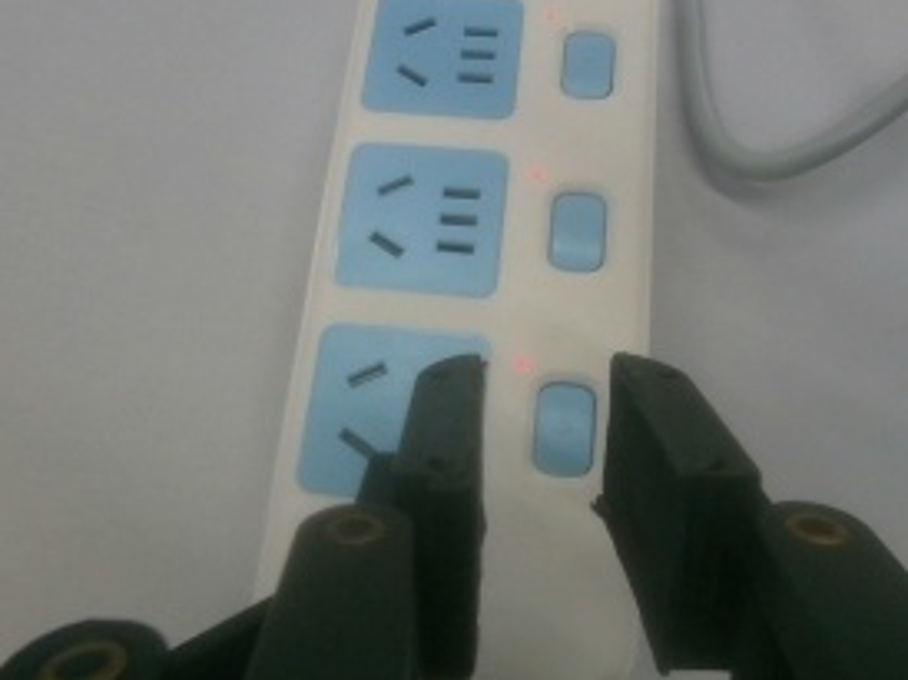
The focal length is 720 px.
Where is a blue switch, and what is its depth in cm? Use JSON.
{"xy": [568, 426], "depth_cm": 13.9}
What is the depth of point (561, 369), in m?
0.142
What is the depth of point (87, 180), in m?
0.189
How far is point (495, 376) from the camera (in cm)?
14.2
